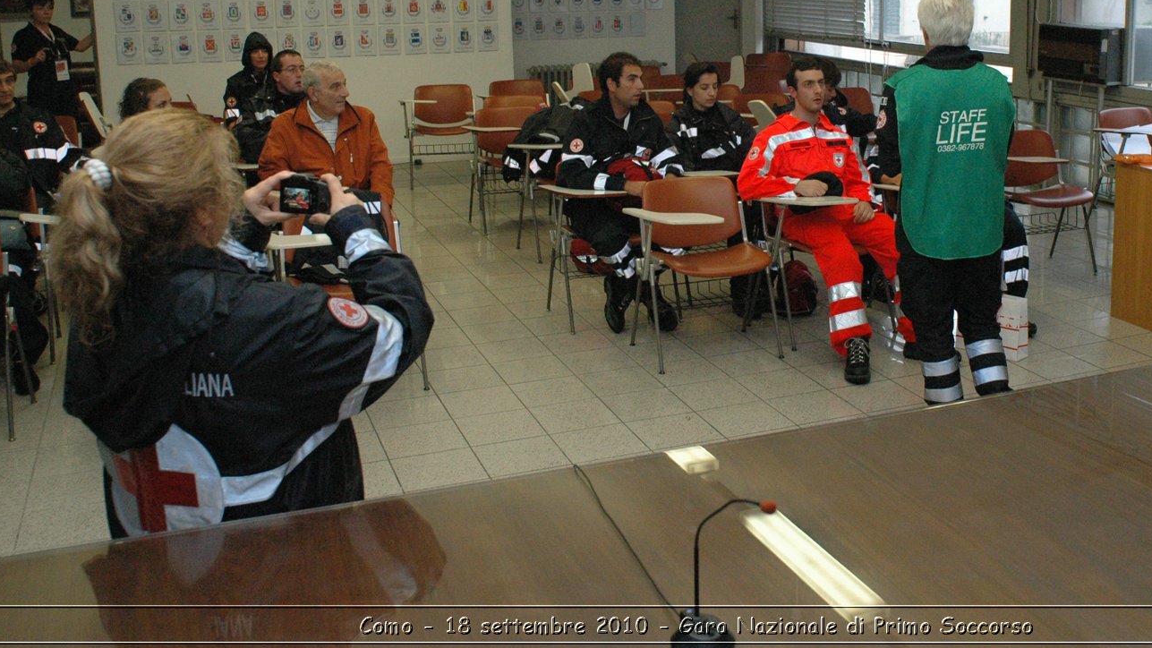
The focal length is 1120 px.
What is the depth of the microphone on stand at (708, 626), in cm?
139.8
